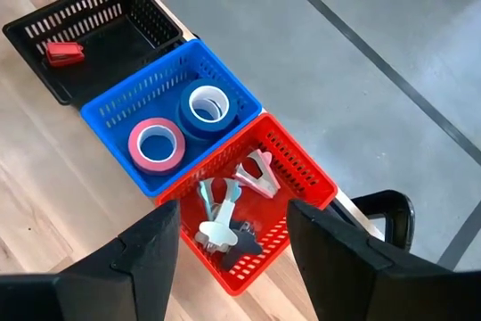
Question: Lateral offset direction of the blue basket at 112,112 relative to the TCP: left or right?
Answer: Hmm, left.

Question: How far are the fingers' ends from the black basket at 32,32? Answer in millimetres.
Answer: Estimated at 328 mm.

Question: Sideways, where's the red stapler compared to the fingertips? Answer in millimetres.
Answer: It's 179 mm to the left.

Question: Work out how far the gripper fingertips are from the red basket at 298,174. Answer in millimetres.
Answer: I estimate 226 mm.

Question: Could you tell me how far to the left or right the pink roll at 157,145 is from the fingers? Answer in millimetres.
Answer: My estimate is 72 mm to the left.

Question: Sideways move to line up with the blue roll at 205,106, please. Answer in millimetres.
Answer: It's 17 mm to the left.

